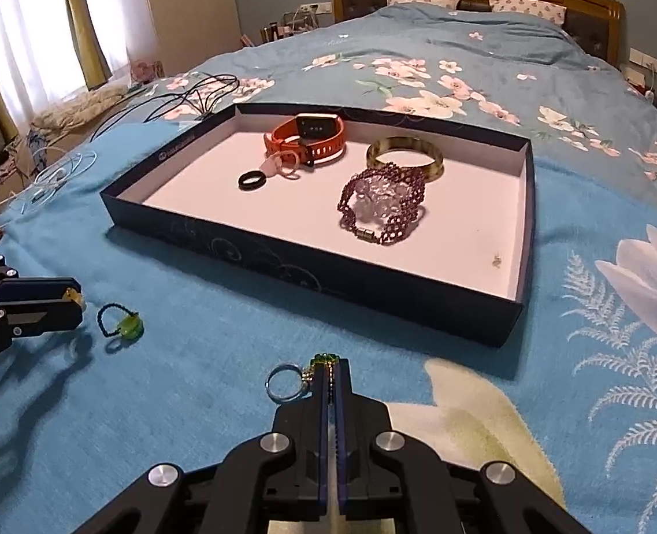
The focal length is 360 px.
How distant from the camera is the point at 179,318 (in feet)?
0.60

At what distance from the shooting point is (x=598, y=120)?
62.6 centimetres

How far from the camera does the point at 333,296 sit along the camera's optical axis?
0.18 m

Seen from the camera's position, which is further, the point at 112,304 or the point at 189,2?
the point at 189,2

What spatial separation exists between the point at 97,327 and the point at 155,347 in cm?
5.1

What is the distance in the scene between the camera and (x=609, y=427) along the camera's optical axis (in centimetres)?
11.0

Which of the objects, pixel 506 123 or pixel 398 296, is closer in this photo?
pixel 398 296

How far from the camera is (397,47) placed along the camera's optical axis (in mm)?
839

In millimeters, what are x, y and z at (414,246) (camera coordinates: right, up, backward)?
(51, 12, -206)

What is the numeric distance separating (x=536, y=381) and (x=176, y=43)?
2813mm

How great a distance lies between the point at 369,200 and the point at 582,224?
0.16 metres

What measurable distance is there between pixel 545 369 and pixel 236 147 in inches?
12.62

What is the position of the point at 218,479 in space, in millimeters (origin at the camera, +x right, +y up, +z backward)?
(-23, -44, -61)

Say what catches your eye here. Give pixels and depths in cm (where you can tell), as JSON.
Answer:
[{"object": "silver ring", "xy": [284, 385]}, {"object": "dark blue tray", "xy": [326, 268], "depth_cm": 16.9}, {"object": "green-stone ring", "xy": [123, 327]}, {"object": "green-beaded chain", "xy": [324, 360]}]

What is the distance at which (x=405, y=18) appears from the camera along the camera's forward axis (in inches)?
58.94

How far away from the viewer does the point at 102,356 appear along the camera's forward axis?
0.17 metres

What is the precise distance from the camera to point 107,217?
27.1cm

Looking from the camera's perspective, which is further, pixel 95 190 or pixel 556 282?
pixel 95 190
